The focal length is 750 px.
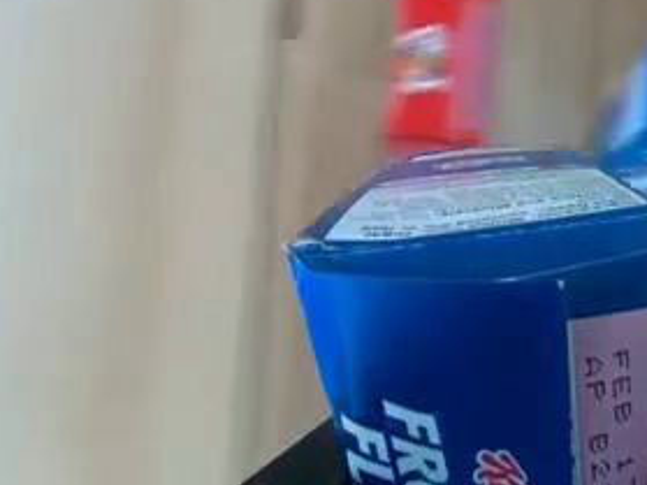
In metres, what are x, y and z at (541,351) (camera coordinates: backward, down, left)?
(-0.068, 0.010, -0.021)

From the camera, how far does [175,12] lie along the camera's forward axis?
474 mm

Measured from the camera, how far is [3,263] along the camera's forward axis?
46.2cm

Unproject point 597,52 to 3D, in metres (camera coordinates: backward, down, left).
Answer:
(-0.429, -0.110, -0.159)

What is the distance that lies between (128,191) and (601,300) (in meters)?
0.416

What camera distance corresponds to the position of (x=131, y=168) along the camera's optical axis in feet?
1.514

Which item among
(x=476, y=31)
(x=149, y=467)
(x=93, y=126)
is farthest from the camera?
(x=93, y=126)

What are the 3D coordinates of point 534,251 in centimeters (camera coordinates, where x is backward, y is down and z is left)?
(-6.9, 0.1, -2.0)

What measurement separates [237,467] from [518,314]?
0.379 m

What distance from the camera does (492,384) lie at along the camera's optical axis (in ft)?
0.228

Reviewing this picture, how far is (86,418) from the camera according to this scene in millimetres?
439

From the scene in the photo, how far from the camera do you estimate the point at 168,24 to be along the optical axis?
0.473 m

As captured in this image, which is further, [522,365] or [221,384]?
[221,384]

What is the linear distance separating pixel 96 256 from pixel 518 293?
0.415 meters

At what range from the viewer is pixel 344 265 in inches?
2.88

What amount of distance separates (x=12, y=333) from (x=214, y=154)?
154 mm

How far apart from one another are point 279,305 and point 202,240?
5.8 cm

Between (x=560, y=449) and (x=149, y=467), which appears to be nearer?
(x=560, y=449)

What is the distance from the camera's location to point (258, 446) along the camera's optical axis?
1.381 feet

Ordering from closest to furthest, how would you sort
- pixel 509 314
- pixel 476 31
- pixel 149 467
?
1. pixel 509 314
2. pixel 476 31
3. pixel 149 467

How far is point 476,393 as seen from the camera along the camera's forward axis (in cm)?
7.0

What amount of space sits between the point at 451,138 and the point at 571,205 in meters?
0.238

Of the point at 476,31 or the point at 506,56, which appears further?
the point at 506,56
